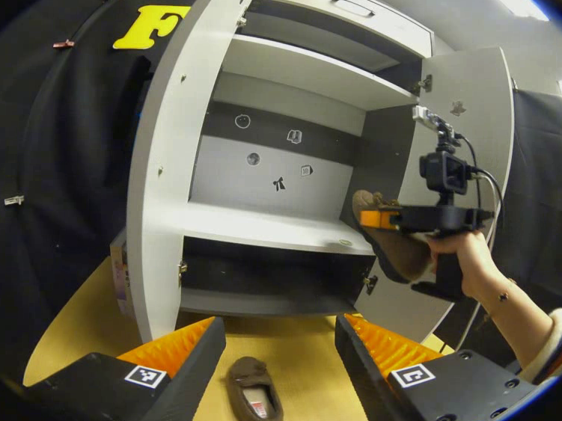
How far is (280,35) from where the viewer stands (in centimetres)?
55.2

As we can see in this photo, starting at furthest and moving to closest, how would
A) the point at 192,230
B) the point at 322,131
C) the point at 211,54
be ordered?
the point at 322,131 → the point at 192,230 → the point at 211,54

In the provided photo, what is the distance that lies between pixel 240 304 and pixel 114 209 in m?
0.649

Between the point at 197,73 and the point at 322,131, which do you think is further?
the point at 322,131

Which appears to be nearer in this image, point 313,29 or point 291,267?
point 313,29

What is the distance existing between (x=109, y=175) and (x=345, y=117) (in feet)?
2.855

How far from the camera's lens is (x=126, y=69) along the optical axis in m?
0.590

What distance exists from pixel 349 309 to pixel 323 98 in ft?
2.348

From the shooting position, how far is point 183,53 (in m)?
0.146

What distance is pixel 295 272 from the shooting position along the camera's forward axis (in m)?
0.729

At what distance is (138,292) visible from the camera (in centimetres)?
18.6

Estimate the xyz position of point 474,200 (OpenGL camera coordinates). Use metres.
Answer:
(0.344, 0.019, -0.321)

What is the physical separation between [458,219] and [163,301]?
0.388 metres

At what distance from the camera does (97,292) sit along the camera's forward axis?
0.525 metres

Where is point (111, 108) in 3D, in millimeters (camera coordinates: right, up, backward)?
(-614, 418, -629)

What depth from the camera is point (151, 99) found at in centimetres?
14.7

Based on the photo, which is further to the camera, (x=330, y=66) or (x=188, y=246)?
(x=188, y=246)

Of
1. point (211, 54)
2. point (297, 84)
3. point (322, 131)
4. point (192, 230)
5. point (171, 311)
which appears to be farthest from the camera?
point (322, 131)

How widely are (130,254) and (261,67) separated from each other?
58.9 cm

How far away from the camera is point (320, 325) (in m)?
0.641

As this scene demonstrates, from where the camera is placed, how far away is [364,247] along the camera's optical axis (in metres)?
0.554

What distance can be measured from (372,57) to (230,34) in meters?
0.487

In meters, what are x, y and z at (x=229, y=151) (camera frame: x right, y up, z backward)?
(-0.152, 0.197, -0.671)
